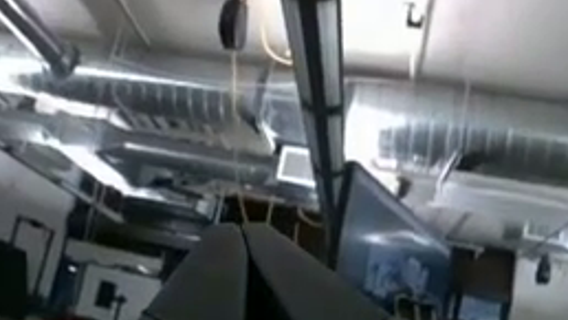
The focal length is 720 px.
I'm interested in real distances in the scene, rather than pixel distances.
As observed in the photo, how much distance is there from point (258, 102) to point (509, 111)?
59.30 inches

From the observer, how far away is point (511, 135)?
439.1cm

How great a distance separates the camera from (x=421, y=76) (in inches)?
176.89

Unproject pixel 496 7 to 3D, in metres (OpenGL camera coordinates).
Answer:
(1.035, 0.759, -3.731)

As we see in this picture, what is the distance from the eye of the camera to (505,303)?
5632 millimetres

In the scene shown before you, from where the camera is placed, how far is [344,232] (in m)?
1.519

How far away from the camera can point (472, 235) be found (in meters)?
5.679

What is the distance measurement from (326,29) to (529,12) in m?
1.299

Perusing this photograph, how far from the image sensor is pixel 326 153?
3971 millimetres

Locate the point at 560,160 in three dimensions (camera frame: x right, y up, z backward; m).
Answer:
(1.617, 0.003, -4.548)

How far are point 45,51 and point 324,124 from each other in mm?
2020

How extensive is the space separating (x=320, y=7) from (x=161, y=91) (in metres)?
2.274

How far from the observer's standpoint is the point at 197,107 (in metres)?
4.943

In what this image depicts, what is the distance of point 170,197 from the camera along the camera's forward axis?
553.1cm

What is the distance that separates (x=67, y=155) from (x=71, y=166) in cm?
9.3

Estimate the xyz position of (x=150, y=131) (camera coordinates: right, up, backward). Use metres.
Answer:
(-1.044, 0.221, -5.440)

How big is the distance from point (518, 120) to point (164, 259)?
8.784 ft

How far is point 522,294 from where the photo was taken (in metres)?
5.664
